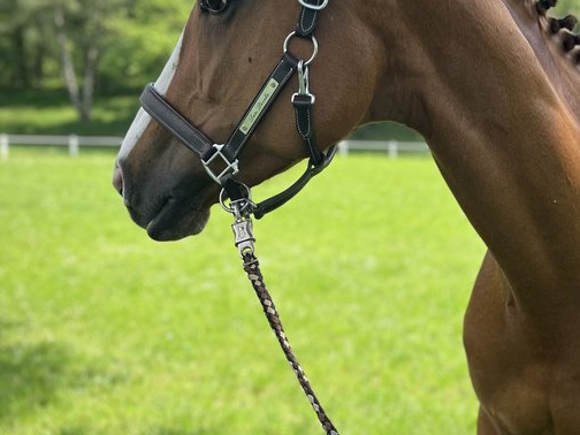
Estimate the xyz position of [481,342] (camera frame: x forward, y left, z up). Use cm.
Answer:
(249, -58, -38)

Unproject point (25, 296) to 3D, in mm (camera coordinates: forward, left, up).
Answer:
(8834, 2689, -808)

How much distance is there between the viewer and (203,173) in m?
2.02

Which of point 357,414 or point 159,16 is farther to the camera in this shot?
point 159,16

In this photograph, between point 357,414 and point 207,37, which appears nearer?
point 207,37

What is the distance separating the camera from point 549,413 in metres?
2.31

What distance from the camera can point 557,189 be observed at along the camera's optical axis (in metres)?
2.02

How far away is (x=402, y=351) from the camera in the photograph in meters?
6.88

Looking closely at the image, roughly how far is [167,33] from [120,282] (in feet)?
67.3

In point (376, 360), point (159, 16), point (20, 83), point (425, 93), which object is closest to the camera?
point (425, 93)

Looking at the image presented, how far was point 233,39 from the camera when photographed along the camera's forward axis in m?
1.97

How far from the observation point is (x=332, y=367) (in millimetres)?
6574

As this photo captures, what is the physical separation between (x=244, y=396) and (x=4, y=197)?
402 inches

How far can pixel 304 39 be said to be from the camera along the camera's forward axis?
1.90 meters

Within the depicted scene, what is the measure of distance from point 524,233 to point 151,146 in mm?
945

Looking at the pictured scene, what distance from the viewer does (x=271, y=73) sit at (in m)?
1.93

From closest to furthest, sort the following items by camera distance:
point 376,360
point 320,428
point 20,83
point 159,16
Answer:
point 320,428, point 376,360, point 159,16, point 20,83

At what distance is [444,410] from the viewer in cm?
565

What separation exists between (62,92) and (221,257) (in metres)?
29.5

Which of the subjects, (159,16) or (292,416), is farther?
(159,16)

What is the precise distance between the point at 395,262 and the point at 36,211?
21.4ft

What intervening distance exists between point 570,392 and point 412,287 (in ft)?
22.3

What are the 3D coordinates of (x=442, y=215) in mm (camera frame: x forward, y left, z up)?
(13351, -2474, 29)
